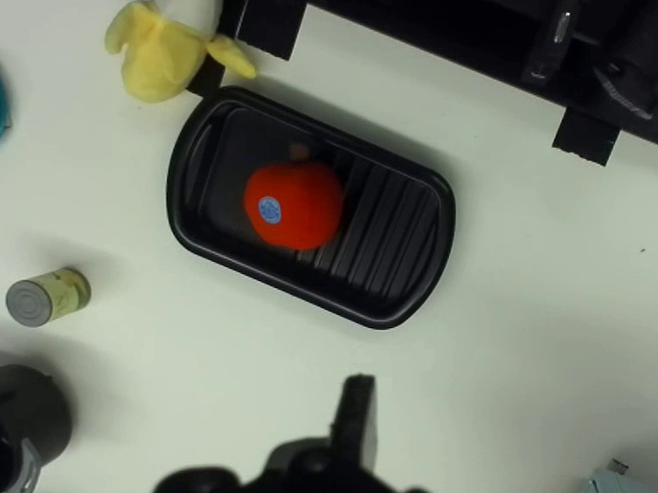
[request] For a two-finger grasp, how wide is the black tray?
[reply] The physical width of the black tray comes out to 15.0 centimetres.
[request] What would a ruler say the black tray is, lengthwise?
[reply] The true length of the black tray, not its pixel size, is 25.5 centimetres.
